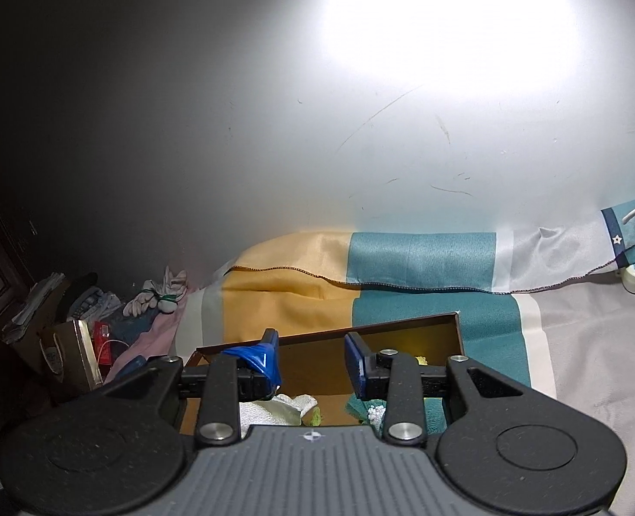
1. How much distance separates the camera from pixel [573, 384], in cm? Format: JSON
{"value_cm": 23.8}
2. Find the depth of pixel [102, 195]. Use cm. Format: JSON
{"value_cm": 74.6}
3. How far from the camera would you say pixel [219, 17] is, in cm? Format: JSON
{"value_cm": 39.5}
